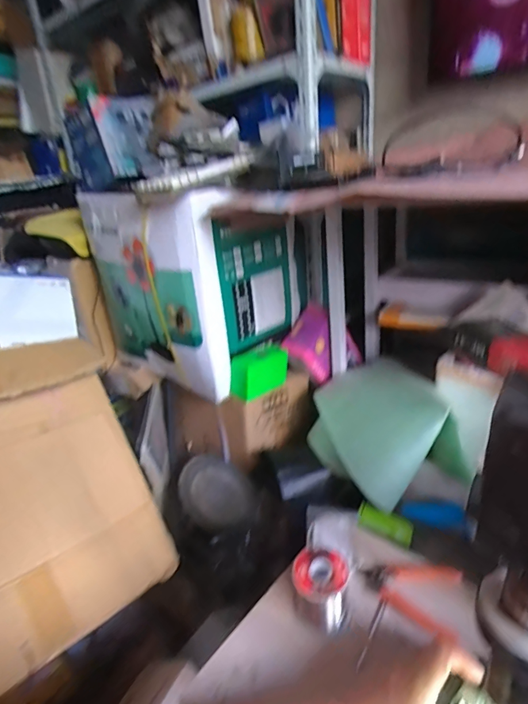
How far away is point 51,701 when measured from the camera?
0.671 metres

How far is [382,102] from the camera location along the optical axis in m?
1.208

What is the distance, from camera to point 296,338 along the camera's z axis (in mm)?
1088

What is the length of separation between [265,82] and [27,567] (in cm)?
116.8

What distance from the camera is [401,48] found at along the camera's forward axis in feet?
3.697

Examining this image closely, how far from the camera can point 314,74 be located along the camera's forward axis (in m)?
0.963

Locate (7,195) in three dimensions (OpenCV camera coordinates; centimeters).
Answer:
(-86.2, -52.6, 133.3)

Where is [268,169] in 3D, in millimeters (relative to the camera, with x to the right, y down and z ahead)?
(9, -336, 730)

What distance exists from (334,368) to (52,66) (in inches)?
51.74

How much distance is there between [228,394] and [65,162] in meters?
1.120

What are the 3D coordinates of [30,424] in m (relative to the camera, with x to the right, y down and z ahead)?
(-0.430, 0.134, 0.731)

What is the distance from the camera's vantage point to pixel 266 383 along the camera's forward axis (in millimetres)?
1031

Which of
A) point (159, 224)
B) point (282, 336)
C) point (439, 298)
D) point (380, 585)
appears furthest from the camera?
point (439, 298)

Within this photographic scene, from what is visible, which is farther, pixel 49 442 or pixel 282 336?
pixel 282 336

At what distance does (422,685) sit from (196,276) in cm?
74.5

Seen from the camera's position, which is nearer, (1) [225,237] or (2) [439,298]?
(1) [225,237]

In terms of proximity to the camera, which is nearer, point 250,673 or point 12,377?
point 250,673

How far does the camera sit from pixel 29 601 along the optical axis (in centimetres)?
59.2

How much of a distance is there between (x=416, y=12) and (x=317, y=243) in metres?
0.650

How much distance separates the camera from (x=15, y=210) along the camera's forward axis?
55.68 inches

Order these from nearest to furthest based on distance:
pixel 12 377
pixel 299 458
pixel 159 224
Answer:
pixel 12 377, pixel 159 224, pixel 299 458

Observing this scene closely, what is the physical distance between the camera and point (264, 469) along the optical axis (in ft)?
3.415

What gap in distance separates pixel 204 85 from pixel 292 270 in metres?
0.549
